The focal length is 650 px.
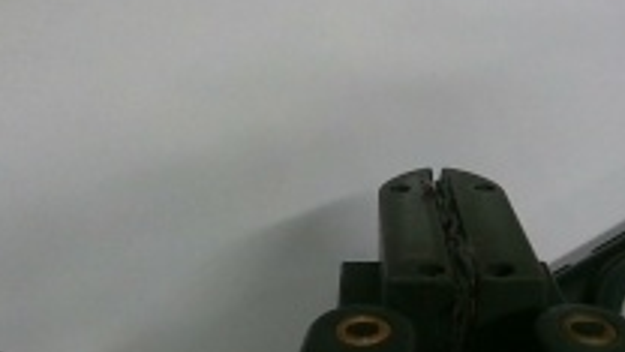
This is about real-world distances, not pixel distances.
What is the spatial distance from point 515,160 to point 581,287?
0.129 feet

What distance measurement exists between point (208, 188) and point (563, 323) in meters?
0.08

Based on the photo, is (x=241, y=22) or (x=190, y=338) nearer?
(x=190, y=338)

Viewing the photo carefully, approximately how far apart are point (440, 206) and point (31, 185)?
7.8 centimetres

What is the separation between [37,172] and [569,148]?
4.21 inches

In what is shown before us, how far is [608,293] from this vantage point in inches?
4.02

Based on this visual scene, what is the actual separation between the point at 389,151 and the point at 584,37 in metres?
0.06

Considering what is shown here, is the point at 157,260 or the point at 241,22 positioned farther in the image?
the point at 241,22

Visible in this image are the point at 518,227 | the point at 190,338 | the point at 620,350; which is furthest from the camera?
the point at 190,338

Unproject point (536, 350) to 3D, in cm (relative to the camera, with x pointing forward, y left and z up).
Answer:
(6.8, -2.4, -1.9)

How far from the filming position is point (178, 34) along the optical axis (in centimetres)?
14.6

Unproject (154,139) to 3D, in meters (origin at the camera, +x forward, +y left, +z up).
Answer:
(0.133, 0.031, 0.007)

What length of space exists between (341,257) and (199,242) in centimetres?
2.6

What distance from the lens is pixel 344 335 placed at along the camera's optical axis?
69 millimetres

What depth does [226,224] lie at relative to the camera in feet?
0.41

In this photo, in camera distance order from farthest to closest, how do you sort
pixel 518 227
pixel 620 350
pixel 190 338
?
pixel 190 338 > pixel 518 227 > pixel 620 350

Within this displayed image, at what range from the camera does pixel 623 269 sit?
0.11 m

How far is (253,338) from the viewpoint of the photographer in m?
0.11

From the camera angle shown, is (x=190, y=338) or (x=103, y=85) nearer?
(x=190, y=338)

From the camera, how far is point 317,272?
0.12m

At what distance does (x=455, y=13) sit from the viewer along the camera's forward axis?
5.98 inches

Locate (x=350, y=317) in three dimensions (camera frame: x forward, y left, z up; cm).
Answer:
(7.2, -0.4, -1.6)

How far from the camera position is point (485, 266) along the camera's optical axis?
7.7 centimetres
